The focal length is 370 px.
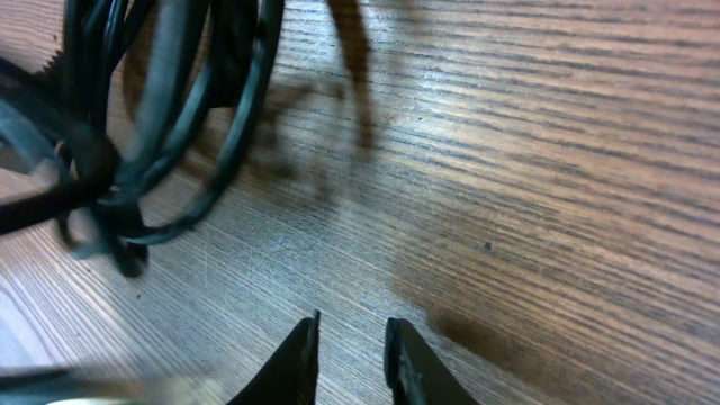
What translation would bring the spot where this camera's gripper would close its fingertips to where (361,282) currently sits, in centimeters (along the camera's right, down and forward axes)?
(0.2, -0.9, 2.0)

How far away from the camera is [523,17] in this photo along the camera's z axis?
80 millimetres

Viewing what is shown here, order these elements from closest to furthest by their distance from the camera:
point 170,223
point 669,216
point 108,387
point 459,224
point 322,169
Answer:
point 669,216
point 459,224
point 322,169
point 170,223
point 108,387

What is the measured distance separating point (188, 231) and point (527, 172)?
0.464 ft

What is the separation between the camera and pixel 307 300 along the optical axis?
0.128 metres

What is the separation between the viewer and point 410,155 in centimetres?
10.0

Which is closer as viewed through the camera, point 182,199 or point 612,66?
point 612,66

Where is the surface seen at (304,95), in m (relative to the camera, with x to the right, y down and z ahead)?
(-0.017, -0.034, 0.117)

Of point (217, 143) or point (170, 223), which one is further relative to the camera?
point (170, 223)

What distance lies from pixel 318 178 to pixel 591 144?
74 millimetres

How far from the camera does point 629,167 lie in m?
0.073

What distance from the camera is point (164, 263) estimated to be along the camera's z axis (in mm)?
178

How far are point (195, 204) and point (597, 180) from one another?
0.478 ft

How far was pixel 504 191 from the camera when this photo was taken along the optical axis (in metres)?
0.087

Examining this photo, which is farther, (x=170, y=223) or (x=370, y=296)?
(x=170, y=223)

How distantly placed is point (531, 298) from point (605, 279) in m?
0.016

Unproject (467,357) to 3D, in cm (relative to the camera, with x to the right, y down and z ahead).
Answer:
(3.0, 4.2, 9.8)

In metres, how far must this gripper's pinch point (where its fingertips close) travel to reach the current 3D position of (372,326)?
0.021

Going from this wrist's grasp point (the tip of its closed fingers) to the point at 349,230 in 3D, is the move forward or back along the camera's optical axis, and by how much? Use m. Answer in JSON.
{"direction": "forward", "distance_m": 0.019}

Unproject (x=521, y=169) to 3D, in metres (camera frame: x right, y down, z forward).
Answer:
(0.038, -0.007, 0.085)

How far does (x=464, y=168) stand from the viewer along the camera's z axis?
0.092m

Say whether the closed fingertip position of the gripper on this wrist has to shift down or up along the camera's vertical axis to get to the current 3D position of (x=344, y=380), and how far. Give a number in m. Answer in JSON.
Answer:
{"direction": "down", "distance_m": 0.027}

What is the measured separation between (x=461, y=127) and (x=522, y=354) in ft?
0.193

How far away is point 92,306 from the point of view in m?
0.236

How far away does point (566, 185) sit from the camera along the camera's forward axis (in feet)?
0.263

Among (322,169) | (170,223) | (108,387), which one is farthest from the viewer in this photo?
(108,387)

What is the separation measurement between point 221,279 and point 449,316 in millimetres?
100
